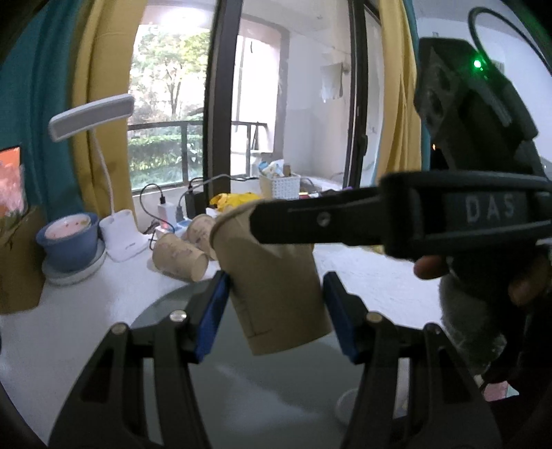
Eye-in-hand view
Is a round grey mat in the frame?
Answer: Yes
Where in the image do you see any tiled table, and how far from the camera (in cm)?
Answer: I can't tell, because I don't see any tiled table.
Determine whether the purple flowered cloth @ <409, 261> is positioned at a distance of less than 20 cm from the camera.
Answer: There isn't a purple flowered cloth in this view.
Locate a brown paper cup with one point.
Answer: <272, 290>
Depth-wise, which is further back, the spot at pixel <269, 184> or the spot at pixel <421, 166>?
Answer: The spot at pixel <421, 166>
